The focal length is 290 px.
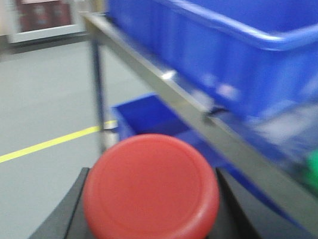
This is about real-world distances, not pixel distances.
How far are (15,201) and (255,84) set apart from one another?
1.360 meters

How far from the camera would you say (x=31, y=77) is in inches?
96.80

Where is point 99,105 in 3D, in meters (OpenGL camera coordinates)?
(-0.236, 0.056, -1.162)

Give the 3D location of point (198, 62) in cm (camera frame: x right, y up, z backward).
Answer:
(8.0, 11.6, -60.1)

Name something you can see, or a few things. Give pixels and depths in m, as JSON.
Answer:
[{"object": "red button", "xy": [151, 196], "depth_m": 0.087}]

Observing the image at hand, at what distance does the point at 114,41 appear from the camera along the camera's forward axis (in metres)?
0.842

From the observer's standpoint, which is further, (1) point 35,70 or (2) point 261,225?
(1) point 35,70

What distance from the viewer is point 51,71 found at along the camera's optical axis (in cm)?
255.4

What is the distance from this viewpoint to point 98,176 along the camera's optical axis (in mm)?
93

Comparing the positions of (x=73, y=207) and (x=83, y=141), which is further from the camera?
(x=83, y=141)

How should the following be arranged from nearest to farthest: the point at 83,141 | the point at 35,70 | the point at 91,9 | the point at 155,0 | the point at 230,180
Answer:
the point at 230,180 → the point at 155,0 → the point at 91,9 → the point at 83,141 → the point at 35,70

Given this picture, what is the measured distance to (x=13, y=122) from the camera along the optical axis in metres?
1.952

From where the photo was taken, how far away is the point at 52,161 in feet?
5.480

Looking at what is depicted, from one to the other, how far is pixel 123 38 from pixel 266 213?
2.609 feet

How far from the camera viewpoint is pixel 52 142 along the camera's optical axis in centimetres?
180.4

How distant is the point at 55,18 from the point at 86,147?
1.684 meters

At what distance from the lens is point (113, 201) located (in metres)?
0.086

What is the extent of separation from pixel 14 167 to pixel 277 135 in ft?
4.963
